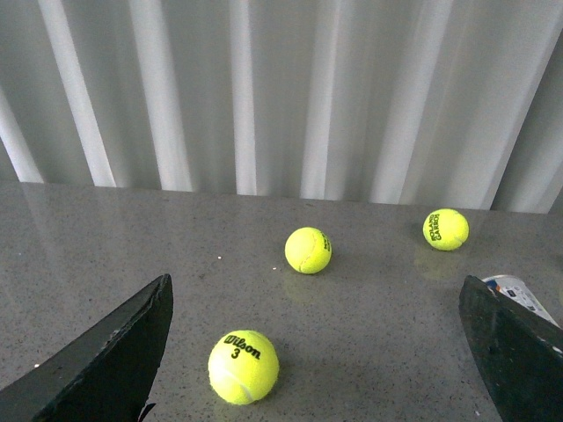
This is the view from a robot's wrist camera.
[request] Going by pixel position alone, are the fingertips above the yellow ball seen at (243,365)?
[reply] yes
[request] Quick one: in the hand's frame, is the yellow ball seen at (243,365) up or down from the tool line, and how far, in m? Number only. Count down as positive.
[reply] 0.212
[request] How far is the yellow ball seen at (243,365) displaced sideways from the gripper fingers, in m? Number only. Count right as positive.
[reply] -0.044
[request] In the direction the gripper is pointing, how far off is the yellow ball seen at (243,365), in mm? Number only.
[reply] 134
